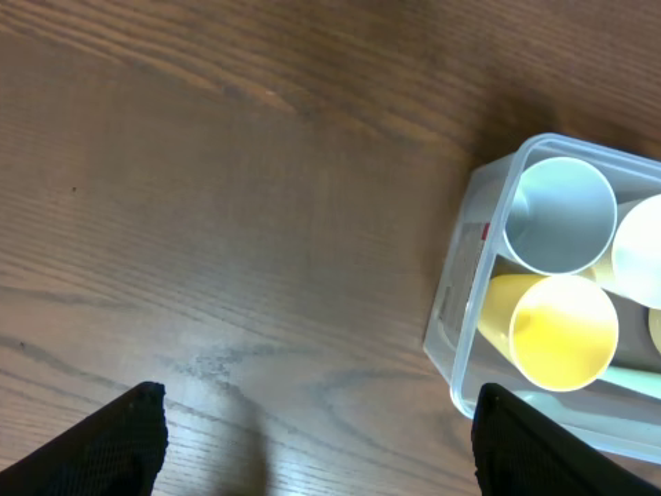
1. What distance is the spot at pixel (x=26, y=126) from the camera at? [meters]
0.331 meters.
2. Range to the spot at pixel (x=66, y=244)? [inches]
13.4 inches.
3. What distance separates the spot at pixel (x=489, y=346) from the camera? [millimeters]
385 millimeters.
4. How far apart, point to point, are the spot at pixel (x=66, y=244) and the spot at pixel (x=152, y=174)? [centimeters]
8.7 centimeters.
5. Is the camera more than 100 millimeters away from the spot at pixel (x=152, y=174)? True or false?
True.
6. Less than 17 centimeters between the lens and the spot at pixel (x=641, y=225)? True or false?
False.
